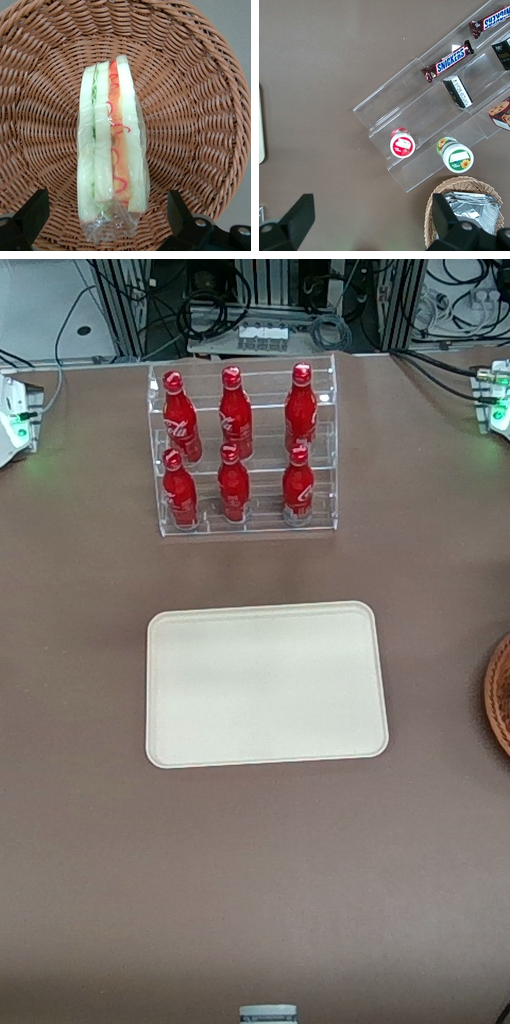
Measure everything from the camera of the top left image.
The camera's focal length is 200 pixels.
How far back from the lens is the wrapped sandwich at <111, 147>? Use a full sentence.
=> The camera is separated from the wrapped sandwich at <111, 147> by 14.7 cm.
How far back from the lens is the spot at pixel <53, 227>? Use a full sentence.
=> The camera is separated from the spot at pixel <53, 227> by 23.9 cm.
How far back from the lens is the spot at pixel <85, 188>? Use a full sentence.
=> The camera is separated from the spot at pixel <85, 188> by 13.7 cm.
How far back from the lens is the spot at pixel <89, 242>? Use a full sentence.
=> The camera is separated from the spot at pixel <89, 242> by 23.8 cm.
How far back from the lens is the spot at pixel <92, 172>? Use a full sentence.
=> The camera is separated from the spot at pixel <92, 172> by 14.1 cm.
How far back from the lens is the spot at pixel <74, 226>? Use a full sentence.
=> The camera is separated from the spot at pixel <74, 226> by 24.9 cm.
